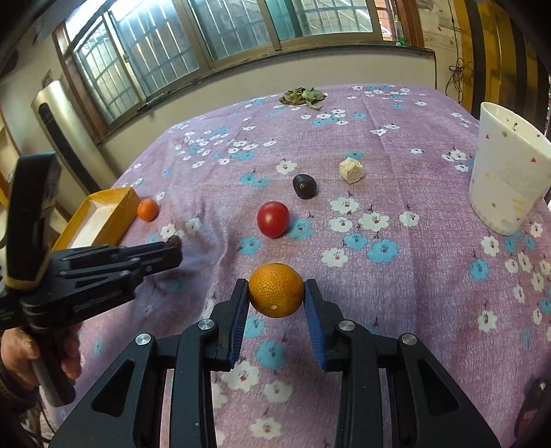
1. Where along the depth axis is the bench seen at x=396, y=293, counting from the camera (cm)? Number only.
12.9
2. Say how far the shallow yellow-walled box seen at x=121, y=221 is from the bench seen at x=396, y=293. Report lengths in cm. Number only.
37.1
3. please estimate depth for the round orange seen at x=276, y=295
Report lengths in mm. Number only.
104
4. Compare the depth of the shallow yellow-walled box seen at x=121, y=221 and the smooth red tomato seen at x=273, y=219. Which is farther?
shallow yellow-walled box
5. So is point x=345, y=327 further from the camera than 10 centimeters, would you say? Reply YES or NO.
NO
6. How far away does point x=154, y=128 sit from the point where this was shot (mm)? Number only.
1316
